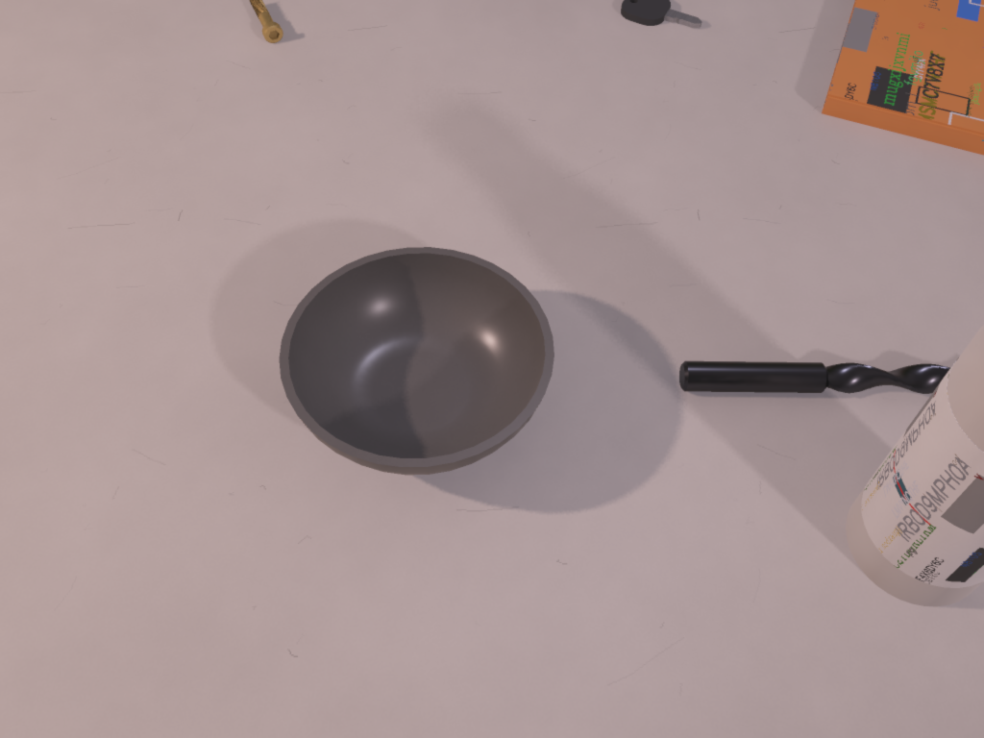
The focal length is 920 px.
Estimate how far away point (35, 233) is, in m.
0.367
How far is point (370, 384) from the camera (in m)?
0.322
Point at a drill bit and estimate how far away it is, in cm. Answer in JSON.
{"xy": [803, 377], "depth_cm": 32.0}
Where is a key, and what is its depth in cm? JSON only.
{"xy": [655, 13], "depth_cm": 45.5}
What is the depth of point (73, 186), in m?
0.383
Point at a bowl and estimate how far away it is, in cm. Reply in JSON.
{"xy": [416, 359], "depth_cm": 32.9}
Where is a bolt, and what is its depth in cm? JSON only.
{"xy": [267, 22], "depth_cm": 43.9}
